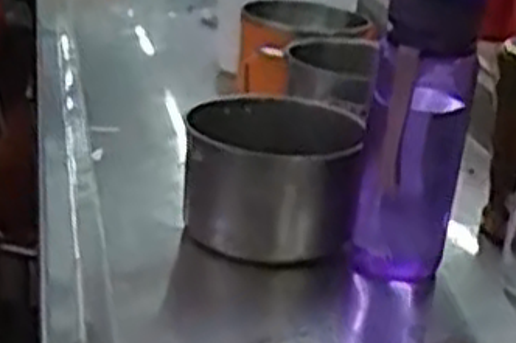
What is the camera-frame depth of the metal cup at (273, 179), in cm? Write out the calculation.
Edge pixels: (184, 179), (359, 179)
Physical size across the line of sight ≈ 13.6 cm
Apparent size = 359 - 184 = 175 px
Focal length ≈ 1030 px
Distance = focal length · physical size / apparent size = 1030 · 13.6 / 175 = 80.0 cm
